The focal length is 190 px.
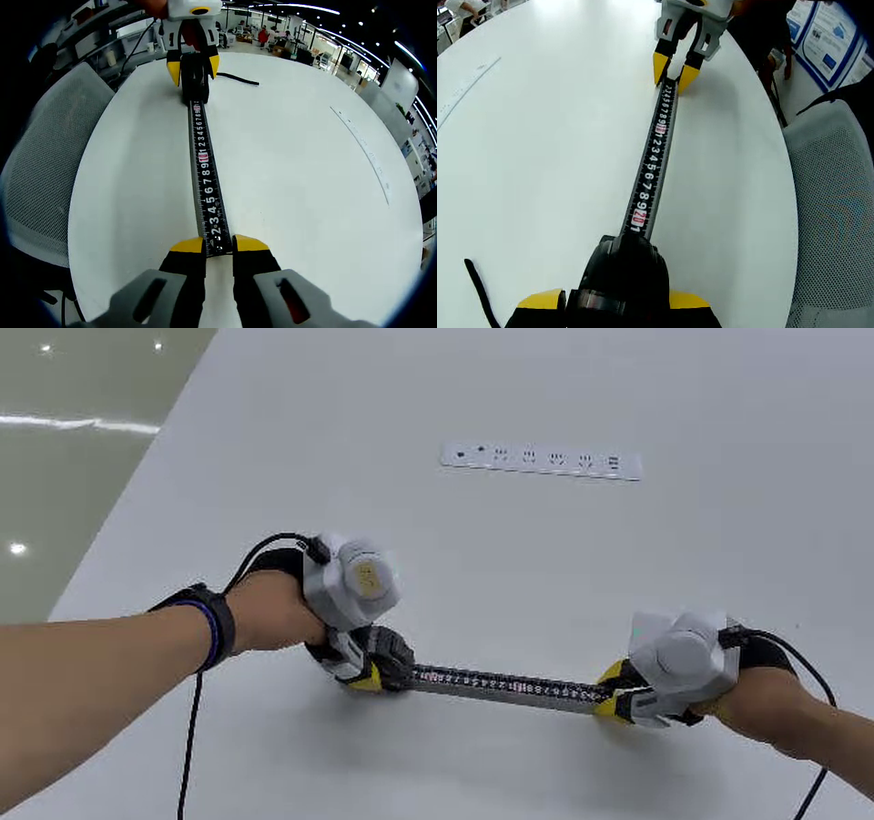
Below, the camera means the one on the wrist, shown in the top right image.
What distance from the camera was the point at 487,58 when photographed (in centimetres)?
27.8

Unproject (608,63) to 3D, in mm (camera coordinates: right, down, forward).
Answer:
(-69, -172, 286)

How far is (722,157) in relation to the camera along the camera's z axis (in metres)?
0.228

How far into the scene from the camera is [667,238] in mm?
165

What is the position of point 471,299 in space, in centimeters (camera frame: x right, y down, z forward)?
(-17.4, 12.4, 8.5)

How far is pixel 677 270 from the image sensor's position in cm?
15.2

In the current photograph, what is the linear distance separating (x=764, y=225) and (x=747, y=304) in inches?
3.62

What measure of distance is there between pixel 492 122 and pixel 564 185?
0.154 metres

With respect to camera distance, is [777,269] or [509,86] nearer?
[777,269]

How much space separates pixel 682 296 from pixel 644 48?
0.394 m

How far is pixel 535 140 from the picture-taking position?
0.613ft

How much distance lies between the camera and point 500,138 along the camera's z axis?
0.179 m

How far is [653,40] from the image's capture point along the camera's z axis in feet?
1.215

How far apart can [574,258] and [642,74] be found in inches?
10.61

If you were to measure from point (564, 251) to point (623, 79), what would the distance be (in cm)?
24.0

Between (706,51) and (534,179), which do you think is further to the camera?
(706,51)

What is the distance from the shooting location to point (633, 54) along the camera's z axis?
0.317 metres

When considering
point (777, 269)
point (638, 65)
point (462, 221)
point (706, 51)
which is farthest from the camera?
point (638, 65)

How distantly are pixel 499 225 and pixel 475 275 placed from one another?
59mm

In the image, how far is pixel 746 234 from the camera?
7.26 inches

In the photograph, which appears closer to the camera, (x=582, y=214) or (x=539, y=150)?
(x=582, y=214)

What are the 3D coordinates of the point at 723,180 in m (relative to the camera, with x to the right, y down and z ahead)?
(0.079, 0.017, 0.211)

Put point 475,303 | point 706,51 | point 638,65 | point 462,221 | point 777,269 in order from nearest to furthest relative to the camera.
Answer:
point 475,303 → point 462,221 → point 777,269 → point 706,51 → point 638,65
